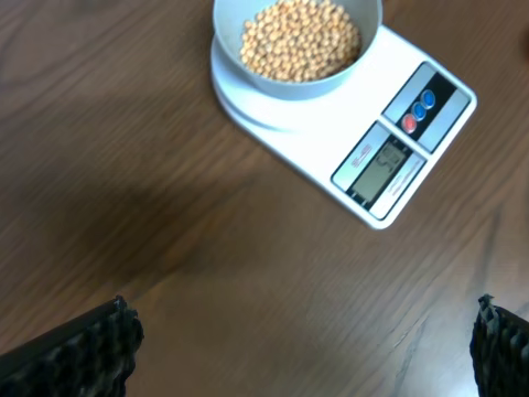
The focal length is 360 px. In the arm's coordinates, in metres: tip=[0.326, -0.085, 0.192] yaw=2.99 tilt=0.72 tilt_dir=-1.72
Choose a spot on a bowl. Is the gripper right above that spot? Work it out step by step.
Bowl: pixel (304, 92)
Where the gripper would land: (308, 306)
Gap right in the picture: about -0.004 m
Gap up in the picture: about 0.151 m
Picture right, in the arm's axes = (cos(yaw), sin(yaw)) = (cos(2.99), sin(2.99)) = (-0.989, 0.151)
Picture up, in the arm's axes = (-sin(yaw), cos(yaw)) = (-0.151, -0.989)
Move = gap right * picture right + gap up * picture up = -0.004 * (-0.989, 0.151) + 0.151 * (-0.151, -0.989) = (-0.019, -0.150) m
Goal = tip + move = (0.326, -0.085) + (-0.019, -0.150) = (0.307, -0.235) m
Distance to move = sqrt((-0.019)^2 + (-0.150)^2) = 0.151 m
Lined up (within 0.02 m)? 0.151 >= 0.02, so no
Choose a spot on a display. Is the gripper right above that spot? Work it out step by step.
Display: pixel (384, 165)
Where the gripper would land: (308, 306)
Gap right in the picture: about 0.062 m
Gap up in the picture: about 0.113 m
Picture right, in the arm's axes = (cos(yaw), sin(yaw)) = (cos(2.99), sin(2.99)) = (-0.989, 0.151)
Picture up, in the arm's axes = (-sin(yaw), cos(yaw)) = (-0.151, -0.989)
Move = gap right * picture right + gap up * picture up = 0.062 * (-0.989, 0.151) + 0.113 * (-0.151, -0.989) = (-0.078, -0.102) m
Goal = tip + move = (0.326, -0.085) + (-0.078, -0.102) = (0.248, -0.187) m
Distance to move = sqrt((-0.078)^2 + (-0.102)^2) = 0.128 m
Lined up (within 0.02 m)? 0.128 >= 0.02, so no
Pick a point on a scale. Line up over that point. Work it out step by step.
Scale: pixel (364, 137)
Where the gripper would land: (308, 306)
Gap right in the picture: about 0.046 m
Gap up in the picture: about 0.136 m
Picture right, in the arm's axes = (cos(yaw), sin(yaw)) = (cos(2.99), sin(2.99)) = (-0.989, 0.151)
Picture up, in the arm's axes = (-sin(yaw), cos(yaw)) = (-0.151, -0.989)
Move = gap right * picture right + gap up * picture up = 0.046 * (-0.989, 0.151) + 0.136 * (-0.151, -0.989) = (-0.066, -0.128) m
Goal = tip + move = (0.326, -0.085) + (-0.066, -0.128) = (0.260, -0.213) m
Distance to move = sqrt((-0.066)^2 + (-0.128)^2) = 0.144 m
Lined up already (within 0.02 m)? 0.144 >= 0.02, so no
